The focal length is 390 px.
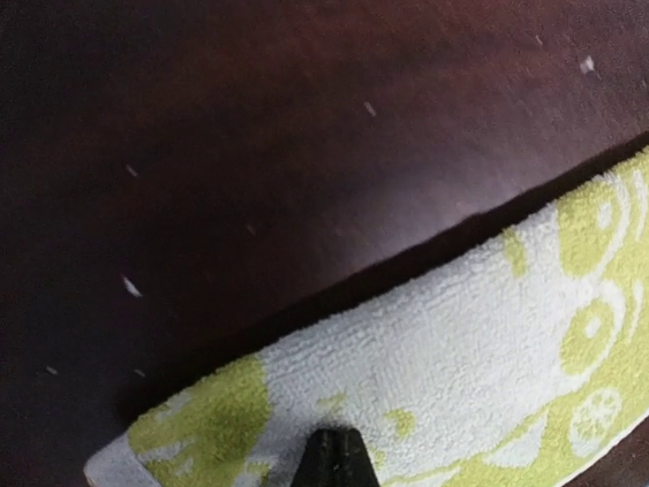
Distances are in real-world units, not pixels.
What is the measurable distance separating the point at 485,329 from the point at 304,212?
0.170 ft

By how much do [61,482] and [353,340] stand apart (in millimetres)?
103

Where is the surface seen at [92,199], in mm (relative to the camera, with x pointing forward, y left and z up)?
(68, 46, 9)

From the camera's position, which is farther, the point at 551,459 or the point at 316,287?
the point at 551,459

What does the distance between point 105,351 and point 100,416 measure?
0.83 inches

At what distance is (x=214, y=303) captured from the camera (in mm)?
78

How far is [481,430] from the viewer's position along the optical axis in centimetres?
9.4

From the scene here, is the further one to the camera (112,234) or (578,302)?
(578,302)

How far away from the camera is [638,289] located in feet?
0.311

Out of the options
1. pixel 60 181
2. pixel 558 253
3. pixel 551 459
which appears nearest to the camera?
pixel 60 181

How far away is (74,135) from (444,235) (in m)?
0.080

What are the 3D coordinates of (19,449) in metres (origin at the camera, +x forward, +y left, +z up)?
(0.080, 0.092, -0.062)

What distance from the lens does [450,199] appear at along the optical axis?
80 millimetres

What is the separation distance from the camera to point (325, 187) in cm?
7.5

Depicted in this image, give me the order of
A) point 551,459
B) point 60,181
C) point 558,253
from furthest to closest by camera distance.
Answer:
point 551,459 > point 558,253 > point 60,181

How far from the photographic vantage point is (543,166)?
8.2cm

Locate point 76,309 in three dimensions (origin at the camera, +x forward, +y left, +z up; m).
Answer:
(0.073, 0.055, -0.014)

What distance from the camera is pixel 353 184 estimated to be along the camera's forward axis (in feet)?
0.249

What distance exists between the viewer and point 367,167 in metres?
0.075

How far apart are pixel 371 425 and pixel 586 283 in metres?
0.069

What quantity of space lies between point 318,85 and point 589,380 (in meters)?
0.119

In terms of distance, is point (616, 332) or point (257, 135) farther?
point (616, 332)

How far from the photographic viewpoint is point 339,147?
73 millimetres
